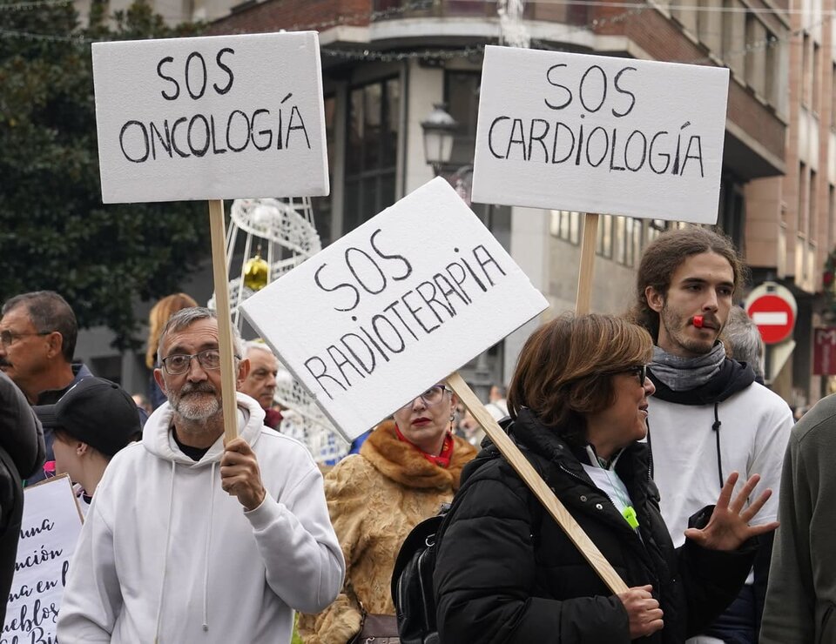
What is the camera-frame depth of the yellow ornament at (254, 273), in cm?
2060.5
